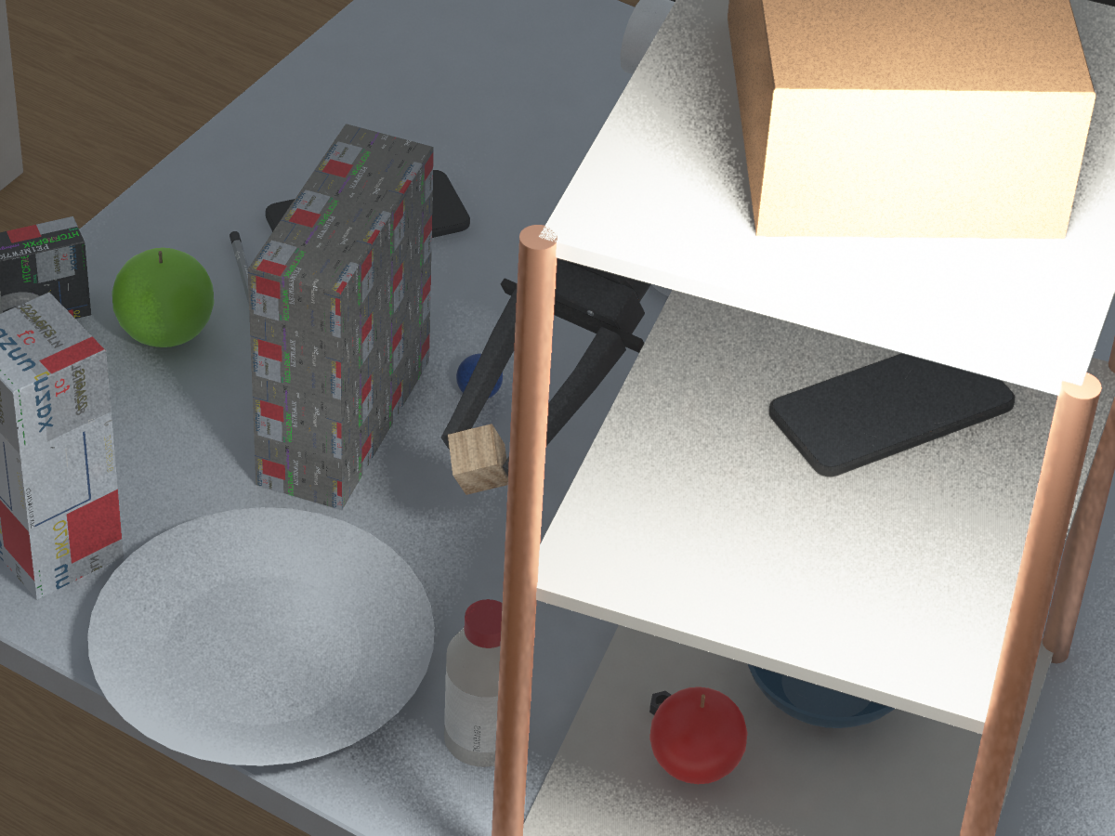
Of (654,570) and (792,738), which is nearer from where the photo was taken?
(654,570)

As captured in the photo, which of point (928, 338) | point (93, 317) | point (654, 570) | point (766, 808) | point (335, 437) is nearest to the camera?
point (928, 338)

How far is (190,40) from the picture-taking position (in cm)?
399.3

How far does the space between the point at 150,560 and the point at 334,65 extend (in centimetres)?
59.4

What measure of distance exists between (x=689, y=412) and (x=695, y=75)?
0.26 meters

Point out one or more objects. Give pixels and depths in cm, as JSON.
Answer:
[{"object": "box", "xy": [911, 116], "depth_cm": 145.9}, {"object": "block", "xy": [478, 459], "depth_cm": 194.4}]

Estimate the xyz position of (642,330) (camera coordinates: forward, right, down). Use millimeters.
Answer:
(2242, 65, -67)

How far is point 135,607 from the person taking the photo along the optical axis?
1999mm

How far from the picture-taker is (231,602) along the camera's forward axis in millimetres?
2018

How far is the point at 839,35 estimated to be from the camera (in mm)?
1478

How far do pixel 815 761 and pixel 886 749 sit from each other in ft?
0.16

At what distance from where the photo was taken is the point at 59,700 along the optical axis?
315.1cm

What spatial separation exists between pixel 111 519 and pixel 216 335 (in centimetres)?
24.3

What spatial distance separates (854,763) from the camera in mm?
1933

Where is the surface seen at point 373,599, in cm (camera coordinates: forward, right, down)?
(201.8, -12.5, 12.4)

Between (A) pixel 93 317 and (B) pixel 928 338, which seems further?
(A) pixel 93 317

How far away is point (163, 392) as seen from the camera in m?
2.17

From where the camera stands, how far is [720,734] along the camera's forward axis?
1879mm
